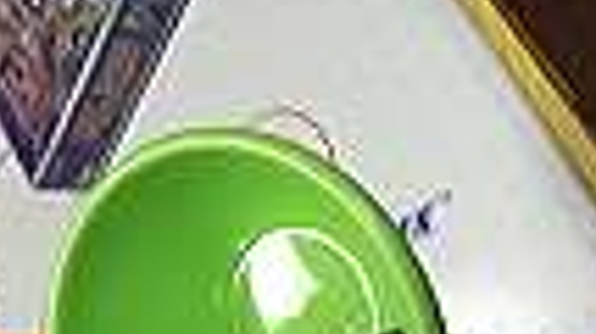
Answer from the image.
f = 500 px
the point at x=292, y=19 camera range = 0.405 m
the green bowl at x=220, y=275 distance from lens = 0.170 m
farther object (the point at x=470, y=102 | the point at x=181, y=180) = The point at x=470, y=102
